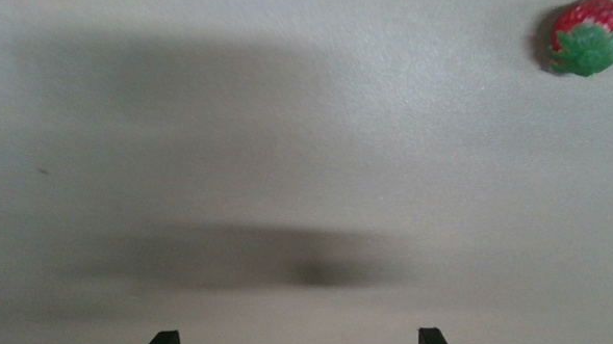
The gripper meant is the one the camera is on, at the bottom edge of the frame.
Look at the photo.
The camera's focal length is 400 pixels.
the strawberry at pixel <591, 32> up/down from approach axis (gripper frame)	127 mm up
